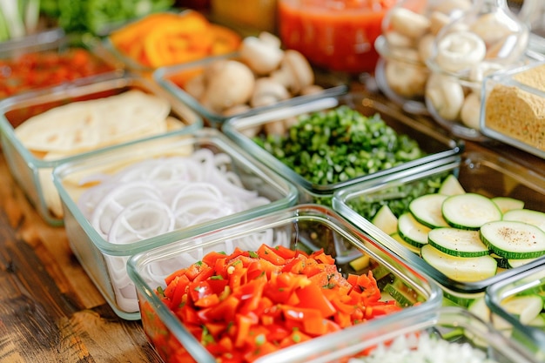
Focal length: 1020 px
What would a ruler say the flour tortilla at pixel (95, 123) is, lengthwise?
13.2 centimeters
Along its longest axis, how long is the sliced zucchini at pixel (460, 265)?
4.9 centimeters
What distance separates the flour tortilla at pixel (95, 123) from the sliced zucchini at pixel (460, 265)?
36.7 centimeters
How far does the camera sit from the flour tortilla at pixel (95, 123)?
88.3 centimeters
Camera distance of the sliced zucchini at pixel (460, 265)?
66.4 centimeters
